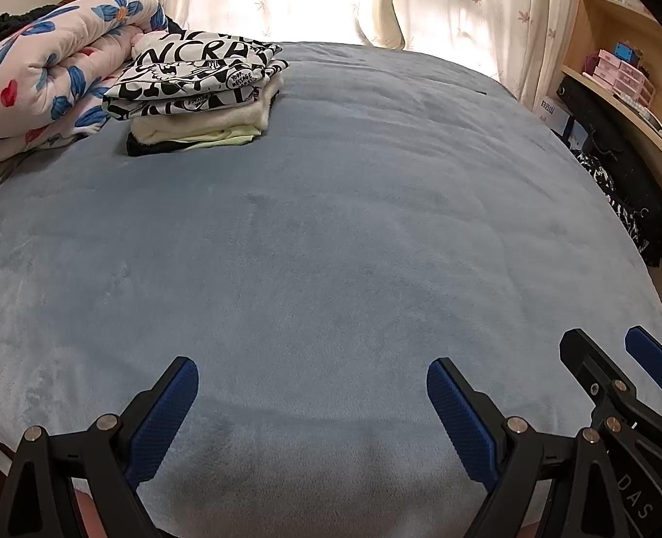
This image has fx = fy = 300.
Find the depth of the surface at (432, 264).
319 millimeters.
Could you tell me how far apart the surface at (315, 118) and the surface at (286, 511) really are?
582 millimeters.
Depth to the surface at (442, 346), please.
258 millimeters.
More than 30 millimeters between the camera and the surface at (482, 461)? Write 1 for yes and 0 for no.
1
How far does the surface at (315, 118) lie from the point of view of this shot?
517 millimeters.
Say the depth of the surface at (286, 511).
160 millimeters.
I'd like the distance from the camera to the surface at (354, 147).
459 millimeters.
